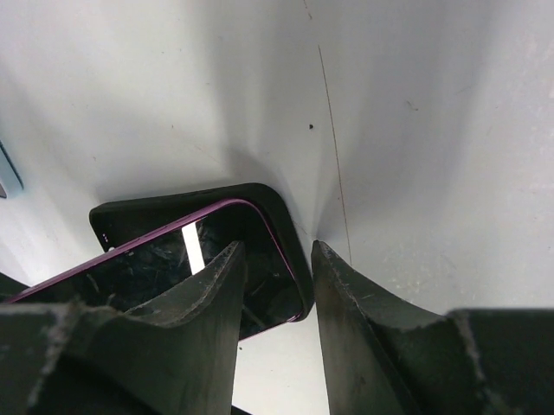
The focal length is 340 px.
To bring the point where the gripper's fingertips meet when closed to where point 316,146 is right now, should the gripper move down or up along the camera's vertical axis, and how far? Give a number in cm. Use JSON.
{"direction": "up", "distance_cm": 4.1}

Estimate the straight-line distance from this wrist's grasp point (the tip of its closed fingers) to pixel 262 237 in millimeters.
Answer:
11

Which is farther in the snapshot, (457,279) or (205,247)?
(205,247)

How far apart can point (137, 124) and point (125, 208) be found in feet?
0.179

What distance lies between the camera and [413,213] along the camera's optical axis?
126mm

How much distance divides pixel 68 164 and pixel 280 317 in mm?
174

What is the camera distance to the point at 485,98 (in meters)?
0.097

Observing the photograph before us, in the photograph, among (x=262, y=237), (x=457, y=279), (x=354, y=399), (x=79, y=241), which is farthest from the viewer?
(x=79, y=241)

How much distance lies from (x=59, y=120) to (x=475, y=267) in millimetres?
236

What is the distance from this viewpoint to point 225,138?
0.493 ft

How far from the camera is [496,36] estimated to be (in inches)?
3.49

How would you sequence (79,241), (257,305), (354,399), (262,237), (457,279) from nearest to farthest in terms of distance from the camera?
(354,399) < (457,279) < (262,237) < (257,305) < (79,241)

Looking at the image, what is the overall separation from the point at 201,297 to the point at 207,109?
91mm

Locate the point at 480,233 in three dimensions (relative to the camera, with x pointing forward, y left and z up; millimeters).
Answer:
(118, -70, -8)

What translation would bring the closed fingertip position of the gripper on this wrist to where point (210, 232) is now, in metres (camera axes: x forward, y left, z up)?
(0.014, 0.033, 0.006)

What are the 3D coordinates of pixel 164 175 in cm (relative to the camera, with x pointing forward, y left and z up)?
(18.4, 6.3, 1.9)

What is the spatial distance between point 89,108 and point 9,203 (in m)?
0.200

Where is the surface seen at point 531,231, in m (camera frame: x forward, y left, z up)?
(0.109, -0.082, -0.007)

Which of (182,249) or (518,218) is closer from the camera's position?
(518,218)

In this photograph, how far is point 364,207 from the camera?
135 mm

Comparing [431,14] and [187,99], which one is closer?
[431,14]

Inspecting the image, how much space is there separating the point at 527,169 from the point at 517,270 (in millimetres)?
39

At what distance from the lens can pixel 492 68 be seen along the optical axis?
9.3cm

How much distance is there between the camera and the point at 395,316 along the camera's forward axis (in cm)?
6.8

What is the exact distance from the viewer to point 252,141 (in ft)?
0.473

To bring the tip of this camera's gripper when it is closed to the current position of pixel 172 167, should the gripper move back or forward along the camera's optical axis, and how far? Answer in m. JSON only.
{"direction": "forward", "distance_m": 0.027}

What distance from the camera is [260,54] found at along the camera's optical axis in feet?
0.403
